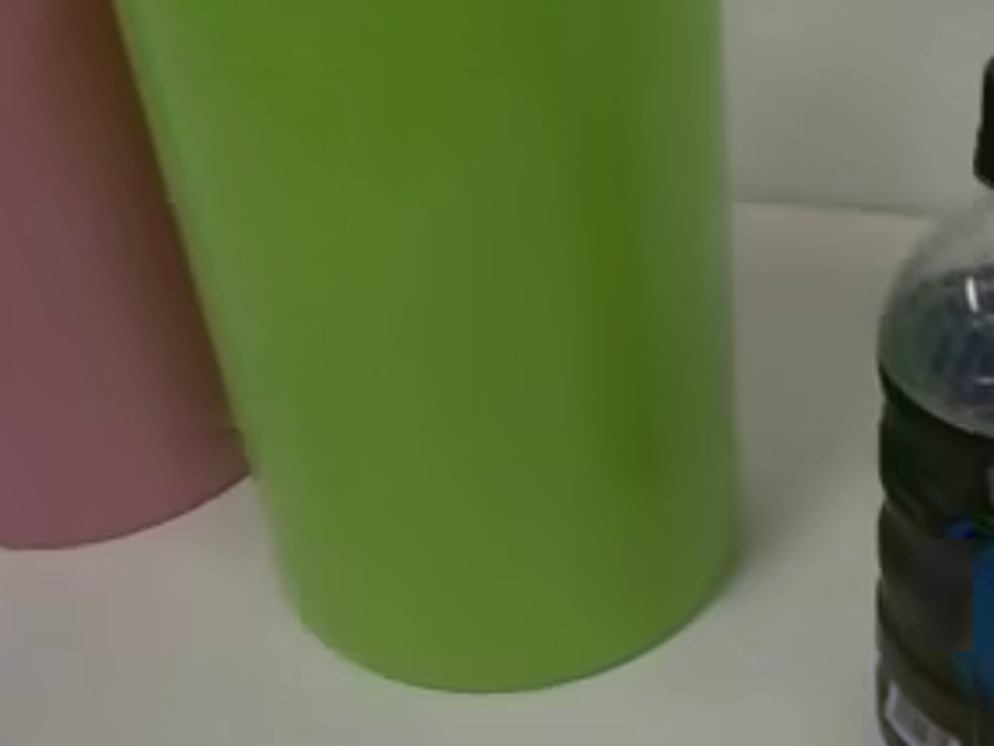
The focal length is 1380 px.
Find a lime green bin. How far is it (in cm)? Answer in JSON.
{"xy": [442, 159], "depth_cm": 29.9}
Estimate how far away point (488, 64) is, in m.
0.289
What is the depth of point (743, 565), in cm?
41.0
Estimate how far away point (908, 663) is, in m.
0.315
